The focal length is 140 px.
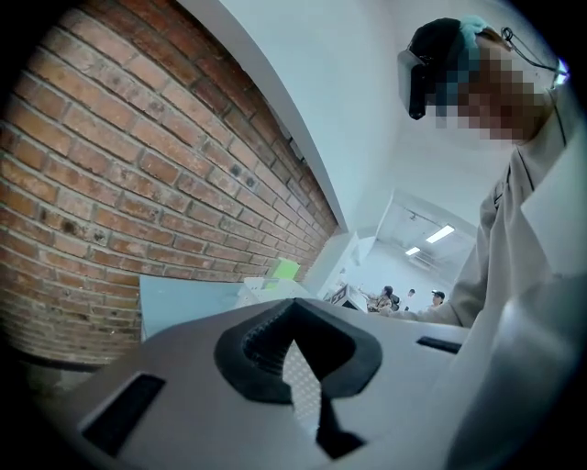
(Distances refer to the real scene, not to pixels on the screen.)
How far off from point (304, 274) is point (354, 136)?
1.17m

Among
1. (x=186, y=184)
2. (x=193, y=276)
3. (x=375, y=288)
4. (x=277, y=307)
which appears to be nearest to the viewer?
(x=277, y=307)

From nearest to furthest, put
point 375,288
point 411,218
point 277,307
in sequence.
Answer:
point 277,307
point 411,218
point 375,288

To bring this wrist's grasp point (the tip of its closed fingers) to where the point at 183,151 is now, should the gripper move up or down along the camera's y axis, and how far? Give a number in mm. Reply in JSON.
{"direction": "up", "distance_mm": 272}

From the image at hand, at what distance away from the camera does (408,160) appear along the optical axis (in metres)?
1.27

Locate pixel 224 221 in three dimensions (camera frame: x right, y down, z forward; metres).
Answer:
(-0.252, -0.044, 0.471)

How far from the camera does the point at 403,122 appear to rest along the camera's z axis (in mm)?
1255

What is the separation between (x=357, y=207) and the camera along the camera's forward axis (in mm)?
1144

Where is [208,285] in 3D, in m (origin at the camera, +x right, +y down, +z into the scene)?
(-0.358, 0.218, 0.511)

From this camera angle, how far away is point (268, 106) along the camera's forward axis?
0.36m

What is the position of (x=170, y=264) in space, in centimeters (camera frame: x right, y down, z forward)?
(-41.8, 10.6, 37.1)

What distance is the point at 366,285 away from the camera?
4946 millimetres

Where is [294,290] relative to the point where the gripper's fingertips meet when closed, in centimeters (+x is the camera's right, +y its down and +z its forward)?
(-0.3, 16.1, 38.6)

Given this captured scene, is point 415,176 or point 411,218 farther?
point 411,218

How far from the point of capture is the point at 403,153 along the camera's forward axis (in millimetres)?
1321

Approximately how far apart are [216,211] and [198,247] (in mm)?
145

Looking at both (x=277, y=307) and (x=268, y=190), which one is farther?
(x=268, y=190)

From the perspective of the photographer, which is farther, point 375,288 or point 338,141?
point 375,288

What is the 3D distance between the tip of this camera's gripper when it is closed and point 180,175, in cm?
42.5

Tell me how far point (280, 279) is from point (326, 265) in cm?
97.8

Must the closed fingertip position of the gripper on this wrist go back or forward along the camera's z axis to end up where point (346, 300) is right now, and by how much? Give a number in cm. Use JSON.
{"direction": "forward", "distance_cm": 14.7}

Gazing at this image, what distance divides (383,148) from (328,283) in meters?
1.50

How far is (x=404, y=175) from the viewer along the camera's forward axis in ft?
4.17

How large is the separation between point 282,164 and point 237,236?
1.163 feet

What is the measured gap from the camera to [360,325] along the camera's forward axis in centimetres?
6.7

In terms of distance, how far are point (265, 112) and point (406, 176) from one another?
1671 mm

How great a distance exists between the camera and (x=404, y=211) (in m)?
2.94
